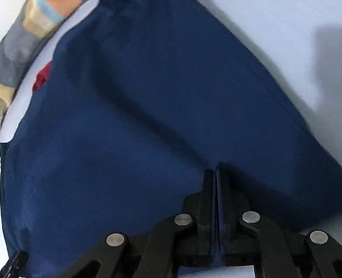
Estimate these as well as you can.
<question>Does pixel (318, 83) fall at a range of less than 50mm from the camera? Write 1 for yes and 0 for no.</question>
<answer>0</answer>
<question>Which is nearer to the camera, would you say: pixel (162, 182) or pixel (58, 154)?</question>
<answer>pixel (162, 182)</answer>
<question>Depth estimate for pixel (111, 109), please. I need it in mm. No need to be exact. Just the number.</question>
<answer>172</answer>
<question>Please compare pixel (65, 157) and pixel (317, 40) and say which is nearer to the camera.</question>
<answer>pixel (317, 40)</answer>
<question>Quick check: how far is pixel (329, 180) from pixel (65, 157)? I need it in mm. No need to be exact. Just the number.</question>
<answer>204</answer>
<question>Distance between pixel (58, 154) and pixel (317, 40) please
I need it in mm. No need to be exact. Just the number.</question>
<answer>237</answer>
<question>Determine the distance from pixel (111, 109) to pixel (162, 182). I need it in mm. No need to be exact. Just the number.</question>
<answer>74</answer>
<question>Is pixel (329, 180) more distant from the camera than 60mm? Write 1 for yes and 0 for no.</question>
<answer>1</answer>
